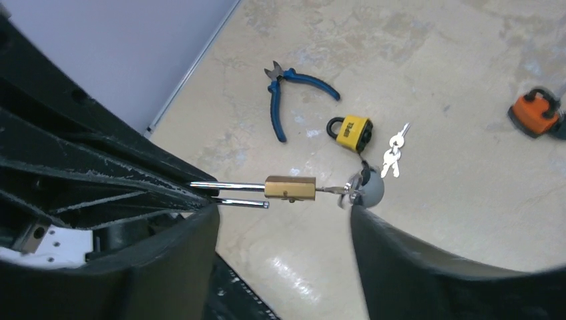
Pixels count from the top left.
Approach-axis distance from fingertips to the padlock near (x=352, y=137), please. (Unit: mm) Reply in plain English.
=> Around 222 mm to go.
Identify whether the padlock near (x=352, y=137) is left or right of the gripper in the image. Reply in plain English.
=> Right for the padlock near (x=352, y=137).
